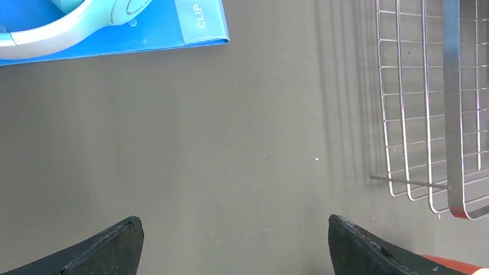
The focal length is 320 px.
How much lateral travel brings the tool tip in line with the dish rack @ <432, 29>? Probably 26.7 cm to the right.
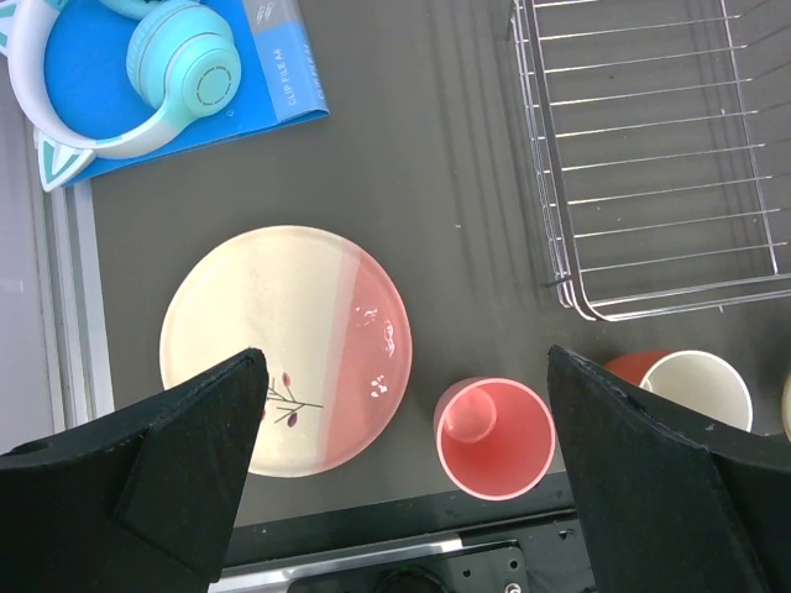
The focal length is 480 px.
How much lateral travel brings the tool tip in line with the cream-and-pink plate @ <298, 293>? Probably 9.1 cm to the left.
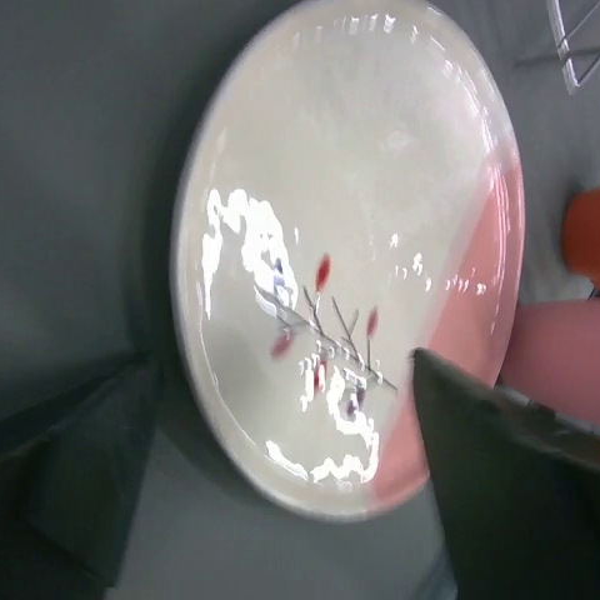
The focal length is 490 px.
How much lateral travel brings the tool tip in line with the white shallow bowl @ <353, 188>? Probably 2.7 cm to the right.
